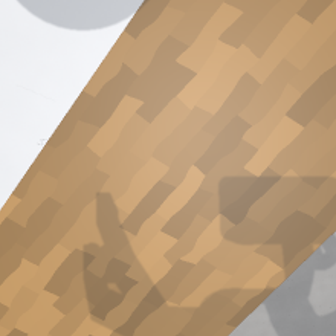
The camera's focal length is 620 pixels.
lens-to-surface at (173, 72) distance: 302 mm.
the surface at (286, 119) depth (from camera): 322 mm.
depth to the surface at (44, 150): 315 mm.
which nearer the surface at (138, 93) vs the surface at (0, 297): The surface at (138, 93).
